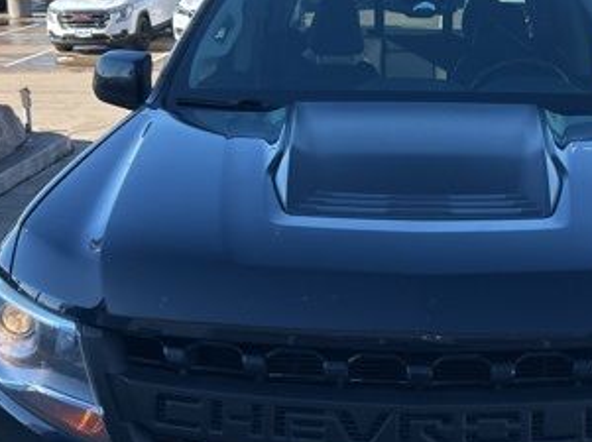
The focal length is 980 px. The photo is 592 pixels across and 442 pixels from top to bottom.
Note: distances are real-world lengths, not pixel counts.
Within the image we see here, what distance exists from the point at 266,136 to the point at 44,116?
937cm

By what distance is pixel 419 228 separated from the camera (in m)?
1.95

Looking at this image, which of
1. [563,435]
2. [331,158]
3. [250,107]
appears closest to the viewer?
[563,435]

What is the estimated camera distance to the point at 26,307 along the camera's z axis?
6.66ft

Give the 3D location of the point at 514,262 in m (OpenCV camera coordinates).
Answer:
(0.41, 0.08, 1.83)

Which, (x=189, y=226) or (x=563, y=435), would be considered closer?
(x=563, y=435)

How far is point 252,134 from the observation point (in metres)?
2.70

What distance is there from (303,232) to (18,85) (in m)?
13.3

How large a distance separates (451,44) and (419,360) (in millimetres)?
1903

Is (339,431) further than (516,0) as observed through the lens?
No

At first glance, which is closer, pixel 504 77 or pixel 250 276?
pixel 250 276

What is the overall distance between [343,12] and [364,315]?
1.95 metres

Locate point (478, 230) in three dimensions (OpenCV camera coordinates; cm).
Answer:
(37, 2, 194)

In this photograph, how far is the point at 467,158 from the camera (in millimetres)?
2390

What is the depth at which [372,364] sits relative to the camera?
5.79 ft

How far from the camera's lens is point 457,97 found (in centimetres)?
303

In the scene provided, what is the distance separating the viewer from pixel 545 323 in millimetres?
1720

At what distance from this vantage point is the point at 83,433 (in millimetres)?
1914

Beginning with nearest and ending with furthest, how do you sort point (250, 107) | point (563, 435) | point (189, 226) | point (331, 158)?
point (563, 435), point (189, 226), point (331, 158), point (250, 107)

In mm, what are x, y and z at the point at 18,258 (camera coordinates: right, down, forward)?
(-584, 76, 2161)

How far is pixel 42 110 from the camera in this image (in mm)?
12015

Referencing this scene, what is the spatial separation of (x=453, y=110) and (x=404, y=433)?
135 cm

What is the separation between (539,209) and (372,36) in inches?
60.1
